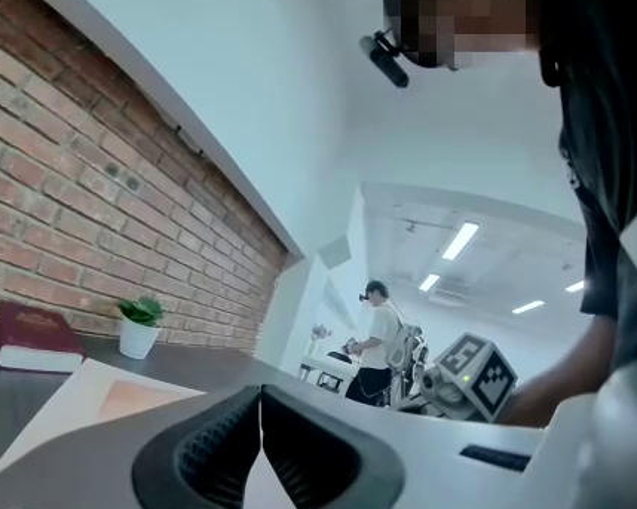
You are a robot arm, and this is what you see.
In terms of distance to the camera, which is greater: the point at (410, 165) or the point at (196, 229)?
the point at (410, 165)
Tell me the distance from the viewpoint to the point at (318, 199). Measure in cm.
154.5 cm
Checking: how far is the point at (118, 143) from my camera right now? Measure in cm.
42.1 cm
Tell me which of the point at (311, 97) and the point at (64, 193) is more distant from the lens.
the point at (311, 97)
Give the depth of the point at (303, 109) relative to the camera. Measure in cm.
113.8 cm
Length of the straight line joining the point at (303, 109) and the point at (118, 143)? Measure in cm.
97.3 cm
